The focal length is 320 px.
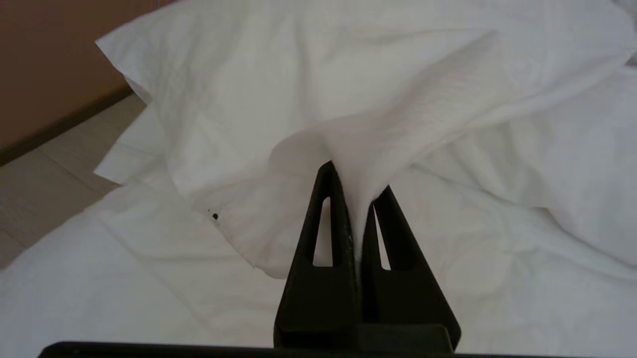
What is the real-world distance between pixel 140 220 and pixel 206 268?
0.080 m

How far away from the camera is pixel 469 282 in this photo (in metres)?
0.314

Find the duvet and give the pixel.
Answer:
(397, 90)

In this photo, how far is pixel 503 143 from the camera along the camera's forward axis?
326mm

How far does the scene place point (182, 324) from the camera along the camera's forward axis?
250mm

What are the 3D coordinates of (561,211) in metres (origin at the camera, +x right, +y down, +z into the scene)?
(0.271, 0.032, 0.357)

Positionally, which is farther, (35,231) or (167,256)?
(35,231)

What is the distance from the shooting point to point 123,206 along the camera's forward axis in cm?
31.0

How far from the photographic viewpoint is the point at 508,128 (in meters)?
0.322

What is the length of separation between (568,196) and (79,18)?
1.160 metres

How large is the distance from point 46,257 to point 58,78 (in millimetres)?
887

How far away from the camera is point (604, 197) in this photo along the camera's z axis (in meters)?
0.334

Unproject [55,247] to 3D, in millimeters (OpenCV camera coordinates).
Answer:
(-229, 57, 281)

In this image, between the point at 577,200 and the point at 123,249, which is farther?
the point at 577,200

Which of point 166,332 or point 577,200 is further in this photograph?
point 577,200

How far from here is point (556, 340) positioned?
298mm

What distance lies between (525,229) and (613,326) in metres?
0.116

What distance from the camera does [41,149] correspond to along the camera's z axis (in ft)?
3.111
